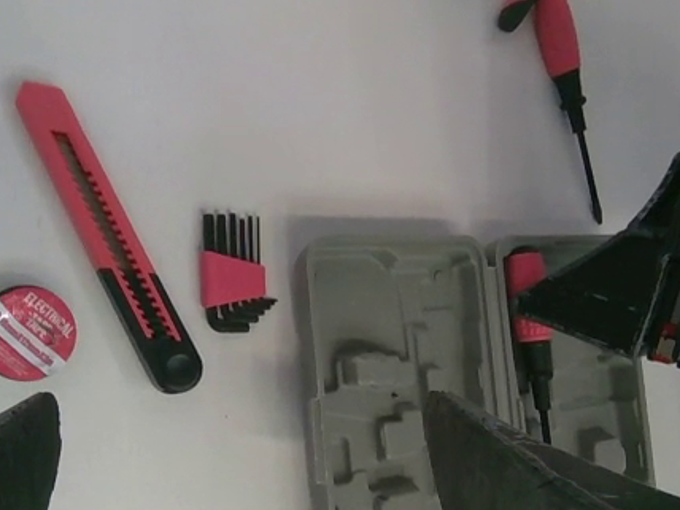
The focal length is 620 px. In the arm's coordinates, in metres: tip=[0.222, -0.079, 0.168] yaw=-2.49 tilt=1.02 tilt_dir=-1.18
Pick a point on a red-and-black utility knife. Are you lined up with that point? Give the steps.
Red-and-black utility knife: pixel (173, 366)
Going straight down, the gripper lands at: (115, 399)
Error right in the image ≈ 0.025 m
Error up in the image ≈ 0.016 m
Image right, in the arm's axes = (cos(yaw), sin(yaw)) = (cos(-2.49), sin(-2.49)) = (-0.795, -0.606)
Image up, in the arm's axes = (-sin(yaw), cos(yaw)) = (0.606, -0.795)
Move = error right · image right + error up · image up = 0.025 · (-0.795, -0.606) + 0.016 · (0.606, -0.795) = (-0.010, -0.028) m
Target = tip + move = (0.222, -0.079) + (-0.010, -0.028) = (0.212, -0.107) m
Distance to move = √((-0.010)² + (-0.028)²) = 0.030 m
Lined up (within 0.02 m)? 0.030 ≥ 0.02, so no
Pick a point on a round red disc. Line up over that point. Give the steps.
Round red disc: pixel (26, 334)
Going straight down, the gripper lands at: (115, 399)
Error right in the image ≈ -0.042 m
Error up in the image ≈ 0.029 m
Image right, in the arm's axes = (cos(yaw), sin(yaw)) = (cos(-2.49), sin(-2.49)) = (-0.795, -0.606)
Image up, in the arm's axes = (-sin(yaw), cos(yaw)) = (0.606, -0.795)
Move = error right · image right + error up · image up = -0.042 · (-0.795, -0.606) + 0.029 · (0.606, -0.795) = (0.051, 0.002) m
Target = tip + move = (0.222, -0.079) + (0.051, 0.002) = (0.273, -0.077) m
Distance to move = √(0.051² + 0.002²) = 0.051 m
Lined up already (within 0.02 m)? 0.051 ≥ 0.02, so no
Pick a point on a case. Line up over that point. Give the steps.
Case: pixel (402, 315)
Going straight down, the gripper lands at: (115, 399)
Error right in the image ≈ 0.164 m
Error up in the image ≈ 0.047 m
Image right, in the arm's axes = (cos(yaw), sin(yaw)) = (cos(-2.49), sin(-2.49)) = (-0.795, -0.606)
Image up, in the arm's axes = (-sin(yaw), cos(yaw)) = (0.606, -0.795)
Move = error right · image right + error up · image up = 0.164 · (-0.795, -0.606) + 0.047 · (0.606, -0.795) = (-0.102, -0.137) m
Target = tip + move = (0.222, -0.079) + (-0.102, -0.137) = (0.120, -0.216) m
Distance to move = √((-0.102)² + (-0.137)²) = 0.171 m
Lined up already (within 0.02 m)? 0.171 ≥ 0.02, so no
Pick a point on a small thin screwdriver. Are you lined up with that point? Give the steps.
Small thin screwdriver: pixel (555, 21)
Going straight down, the gripper lands at: (115, 399)
Error right in the image ≈ 0.289 m
Error up in the image ≈ 0.251 m
Image right, in the arm's axes = (cos(yaw), sin(yaw)) = (cos(-2.49), sin(-2.49)) = (-0.795, -0.606)
Image up, in the arm's axes = (-sin(yaw), cos(yaw)) = (0.606, -0.795)
Move = error right · image right + error up · image up = 0.289 · (-0.795, -0.606) + 0.251 · (0.606, -0.795) = (-0.078, -0.375) m
Target = tip + move = (0.222, -0.079) + (-0.078, -0.375) = (0.144, -0.454) m
Distance to move = √((-0.078)² + (-0.375)²) = 0.383 m
Lined up (within 0.02 m)? 0.383 ≥ 0.02, so no
